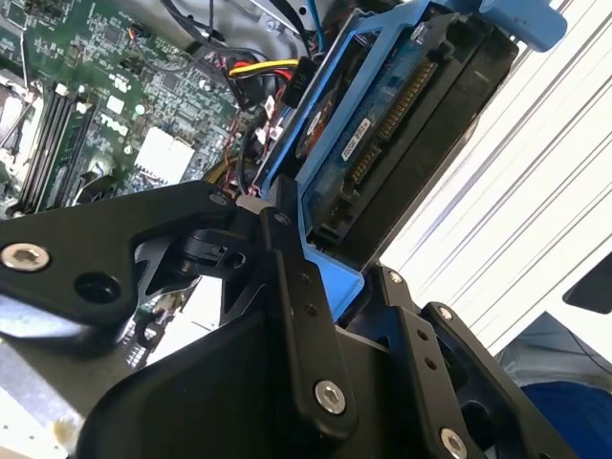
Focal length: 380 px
Along the viewing direction, how far away is the spot at pixel [102, 264] in inches?
2.7 inches
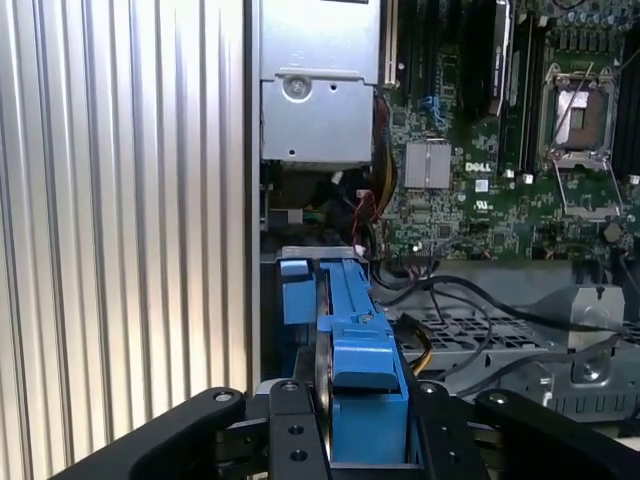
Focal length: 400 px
Along the viewing direction, how far away is the spot at pixel [200, 333] in inches?
15.9 inches
